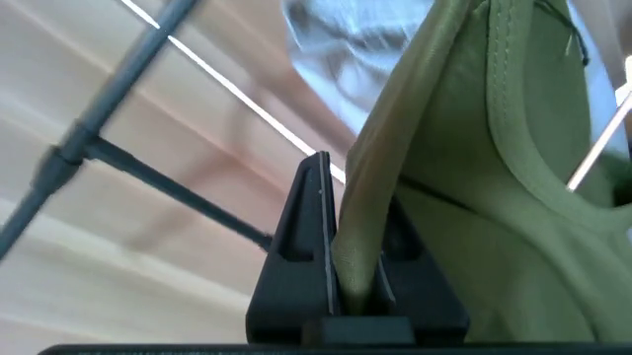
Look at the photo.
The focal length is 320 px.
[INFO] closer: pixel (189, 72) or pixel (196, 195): pixel (196, 195)
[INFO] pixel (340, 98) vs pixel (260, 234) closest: pixel (260, 234)
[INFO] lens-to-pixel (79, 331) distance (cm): 63.6
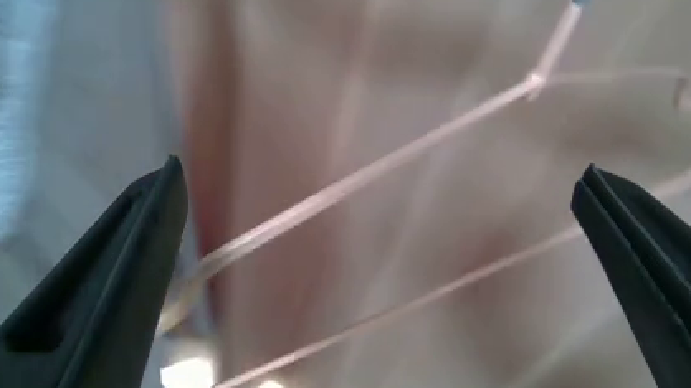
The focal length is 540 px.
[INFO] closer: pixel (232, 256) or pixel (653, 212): pixel (653, 212)
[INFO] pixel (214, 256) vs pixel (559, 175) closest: pixel (559, 175)
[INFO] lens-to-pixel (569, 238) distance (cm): 50.0
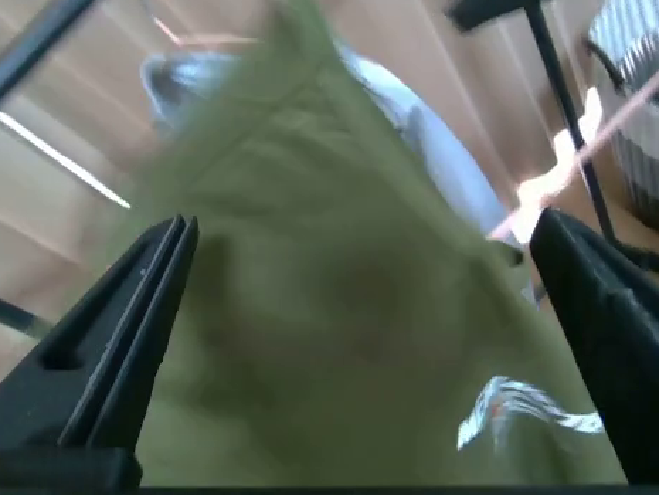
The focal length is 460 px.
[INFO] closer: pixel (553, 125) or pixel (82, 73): pixel (82, 73)
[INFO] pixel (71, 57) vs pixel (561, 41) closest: pixel (71, 57)
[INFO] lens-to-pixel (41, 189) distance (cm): 53.9
